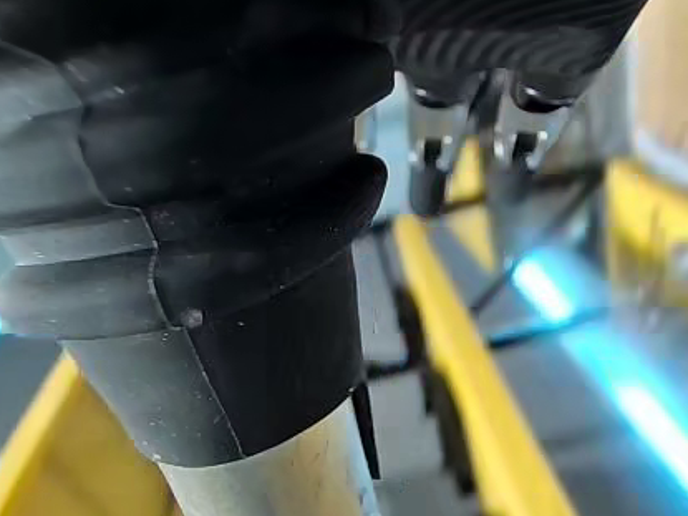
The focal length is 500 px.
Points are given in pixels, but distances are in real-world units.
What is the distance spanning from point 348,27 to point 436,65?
52 millimetres

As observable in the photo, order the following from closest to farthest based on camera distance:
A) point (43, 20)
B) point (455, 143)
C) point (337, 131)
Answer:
1. point (43, 20)
2. point (337, 131)
3. point (455, 143)

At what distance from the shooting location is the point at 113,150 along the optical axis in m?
0.053

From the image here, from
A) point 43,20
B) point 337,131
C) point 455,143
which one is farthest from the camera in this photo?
point 455,143

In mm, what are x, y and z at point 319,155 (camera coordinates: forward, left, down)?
(65, 3, -13)

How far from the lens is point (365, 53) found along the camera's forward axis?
0.063 meters

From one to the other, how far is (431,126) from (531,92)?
0.041 metres

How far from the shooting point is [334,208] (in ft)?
0.221

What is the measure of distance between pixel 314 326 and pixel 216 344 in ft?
0.046

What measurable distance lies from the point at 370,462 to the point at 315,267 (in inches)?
2.10

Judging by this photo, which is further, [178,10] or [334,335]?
[334,335]

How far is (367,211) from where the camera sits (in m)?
0.074

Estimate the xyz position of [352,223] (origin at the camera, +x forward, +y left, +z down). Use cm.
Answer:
(7.2, -0.1, -0.5)

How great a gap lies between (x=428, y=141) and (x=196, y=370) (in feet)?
0.435

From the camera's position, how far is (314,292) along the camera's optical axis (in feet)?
0.241

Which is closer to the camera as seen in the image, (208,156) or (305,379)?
(208,156)

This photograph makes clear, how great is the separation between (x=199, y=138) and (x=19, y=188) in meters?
0.021

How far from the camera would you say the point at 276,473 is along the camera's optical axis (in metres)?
0.082

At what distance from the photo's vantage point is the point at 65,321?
0.064 meters

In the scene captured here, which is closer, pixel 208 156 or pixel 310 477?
pixel 208 156

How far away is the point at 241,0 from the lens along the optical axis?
5.0 centimetres

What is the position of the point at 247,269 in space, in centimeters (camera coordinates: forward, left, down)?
(6.2, 1.2, 0.1)

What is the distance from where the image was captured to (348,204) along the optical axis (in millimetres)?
70
